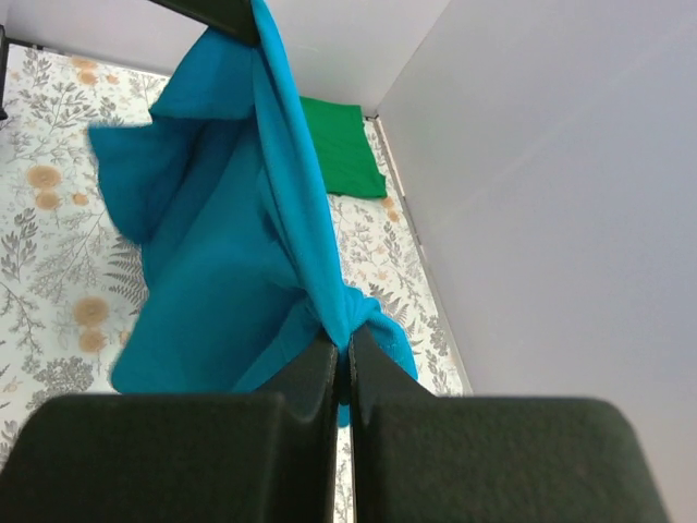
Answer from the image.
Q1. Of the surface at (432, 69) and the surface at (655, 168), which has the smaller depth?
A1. The surface at (655, 168)

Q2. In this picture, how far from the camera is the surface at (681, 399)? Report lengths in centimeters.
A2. Roughly 52.8 cm

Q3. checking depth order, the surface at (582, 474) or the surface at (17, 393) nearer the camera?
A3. The surface at (582, 474)

